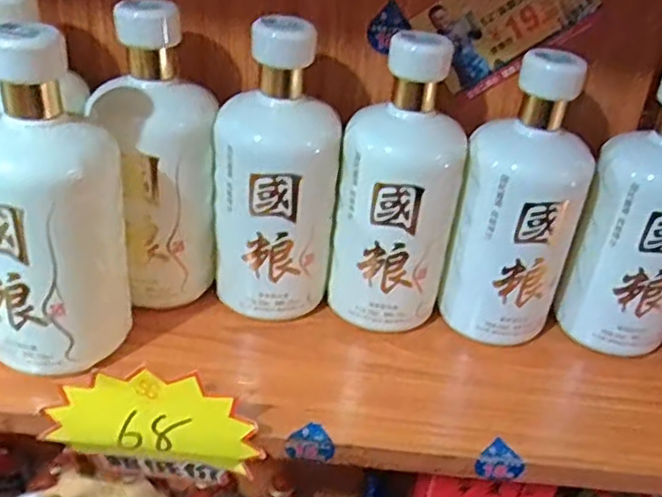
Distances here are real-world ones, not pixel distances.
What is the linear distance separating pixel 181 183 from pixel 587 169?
259 mm

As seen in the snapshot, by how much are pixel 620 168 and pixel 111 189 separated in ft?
1.020

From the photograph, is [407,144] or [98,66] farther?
[98,66]

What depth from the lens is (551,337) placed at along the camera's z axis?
1.595 ft

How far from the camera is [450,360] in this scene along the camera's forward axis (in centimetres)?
45.7

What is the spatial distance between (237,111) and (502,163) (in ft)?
0.545

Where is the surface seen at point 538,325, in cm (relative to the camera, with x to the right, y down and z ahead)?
(14.9, 5.5, 47.6)

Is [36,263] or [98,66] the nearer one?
[36,263]

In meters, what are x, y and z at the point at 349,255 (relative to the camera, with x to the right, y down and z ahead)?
(0.013, 0.004, 0.451)

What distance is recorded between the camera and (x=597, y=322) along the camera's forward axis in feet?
1.508

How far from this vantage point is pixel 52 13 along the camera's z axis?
1.483 feet

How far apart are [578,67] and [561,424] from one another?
218 millimetres

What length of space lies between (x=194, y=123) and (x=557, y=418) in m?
0.292

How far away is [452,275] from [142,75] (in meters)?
0.238

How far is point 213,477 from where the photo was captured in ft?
1.378

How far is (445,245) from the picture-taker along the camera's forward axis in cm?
45.1

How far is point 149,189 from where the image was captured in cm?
42.5

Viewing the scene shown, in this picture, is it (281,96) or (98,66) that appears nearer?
(281,96)

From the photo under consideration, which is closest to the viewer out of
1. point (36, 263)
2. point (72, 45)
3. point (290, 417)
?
point (36, 263)

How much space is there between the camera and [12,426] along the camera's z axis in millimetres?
398

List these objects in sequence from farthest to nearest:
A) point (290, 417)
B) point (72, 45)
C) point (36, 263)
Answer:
point (72, 45)
point (290, 417)
point (36, 263)

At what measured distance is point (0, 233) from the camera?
358 mm

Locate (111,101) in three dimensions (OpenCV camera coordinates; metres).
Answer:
(-0.133, -0.089, 0.418)
